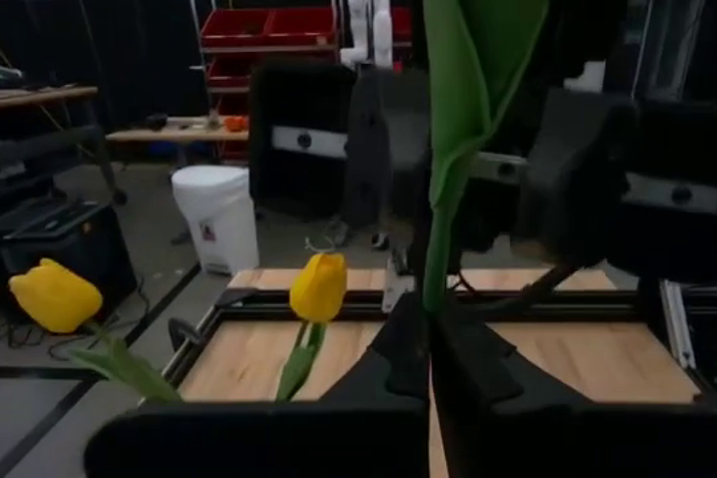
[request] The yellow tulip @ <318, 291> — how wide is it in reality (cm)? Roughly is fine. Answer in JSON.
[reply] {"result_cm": 3}
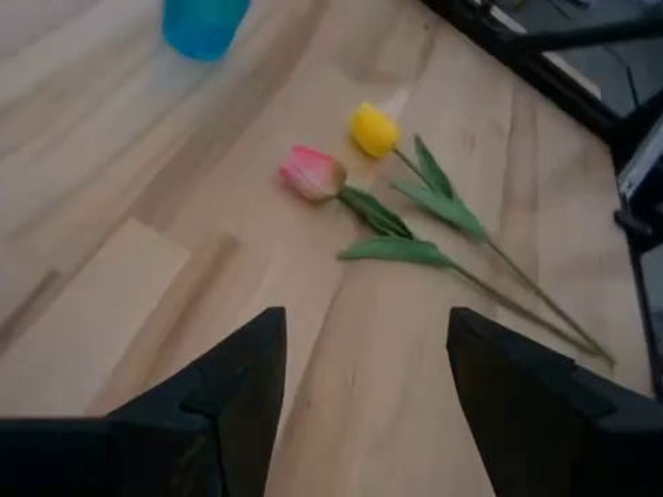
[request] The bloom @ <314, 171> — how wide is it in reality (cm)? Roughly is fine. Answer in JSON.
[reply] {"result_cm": 4}
